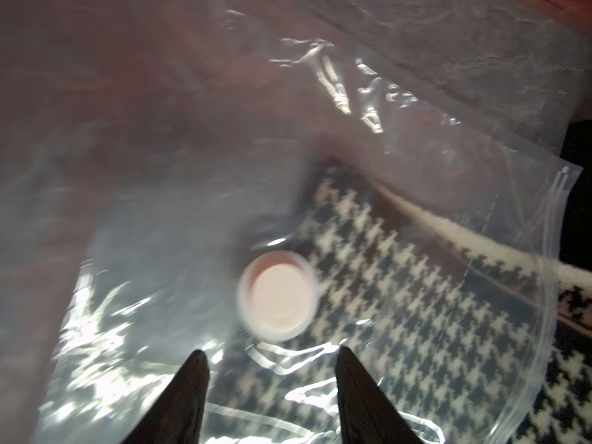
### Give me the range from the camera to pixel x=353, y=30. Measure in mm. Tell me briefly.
From where the picture was taken, pixel x=353, y=30 is about 202 millimeters away.

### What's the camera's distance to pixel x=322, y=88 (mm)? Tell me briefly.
The depth of pixel x=322, y=88 is 190 millimeters.

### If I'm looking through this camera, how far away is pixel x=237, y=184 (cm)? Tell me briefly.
The camera is separated from pixel x=237, y=184 by 16.8 centimeters.

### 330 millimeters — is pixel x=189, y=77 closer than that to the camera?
Yes

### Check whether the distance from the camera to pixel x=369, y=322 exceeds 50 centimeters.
No

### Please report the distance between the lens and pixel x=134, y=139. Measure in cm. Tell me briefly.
Along the camera's viewing axis, pixel x=134, y=139 is 14.4 centimeters out.

